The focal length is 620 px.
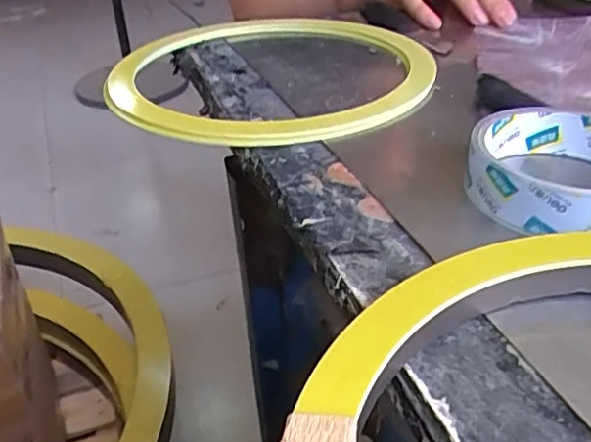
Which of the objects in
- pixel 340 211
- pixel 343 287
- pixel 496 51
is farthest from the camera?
pixel 496 51

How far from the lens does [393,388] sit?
0.699 feet

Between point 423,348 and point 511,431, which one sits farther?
point 423,348

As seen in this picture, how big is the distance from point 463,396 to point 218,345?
1159 millimetres

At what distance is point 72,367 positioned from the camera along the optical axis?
3.456ft

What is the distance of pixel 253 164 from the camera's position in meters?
0.337

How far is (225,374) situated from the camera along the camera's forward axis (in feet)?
4.183

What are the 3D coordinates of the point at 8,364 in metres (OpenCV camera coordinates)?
(-0.340, 0.170, 0.731)

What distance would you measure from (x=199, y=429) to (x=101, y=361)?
0.220 m

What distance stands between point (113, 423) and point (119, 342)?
4.96 inches

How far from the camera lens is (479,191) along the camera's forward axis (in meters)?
0.287

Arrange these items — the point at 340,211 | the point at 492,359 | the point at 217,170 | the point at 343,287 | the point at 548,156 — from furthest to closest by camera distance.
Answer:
the point at 217,170
the point at 548,156
the point at 340,211
the point at 343,287
the point at 492,359

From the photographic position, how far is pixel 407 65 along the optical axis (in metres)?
0.417

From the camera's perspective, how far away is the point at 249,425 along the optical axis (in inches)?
41.56

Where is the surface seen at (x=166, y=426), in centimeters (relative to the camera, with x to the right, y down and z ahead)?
(-16.9, 27.0, 80.9)

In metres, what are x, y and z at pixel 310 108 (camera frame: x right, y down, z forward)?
(0.009, -0.070, 0.381)

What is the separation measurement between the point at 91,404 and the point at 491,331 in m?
0.920

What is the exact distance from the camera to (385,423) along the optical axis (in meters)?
0.422

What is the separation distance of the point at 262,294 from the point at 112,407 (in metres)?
0.574

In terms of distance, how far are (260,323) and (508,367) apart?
1.267ft

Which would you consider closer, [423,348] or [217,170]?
[423,348]

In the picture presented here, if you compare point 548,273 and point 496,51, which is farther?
point 496,51

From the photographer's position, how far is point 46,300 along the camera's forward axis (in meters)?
1.037
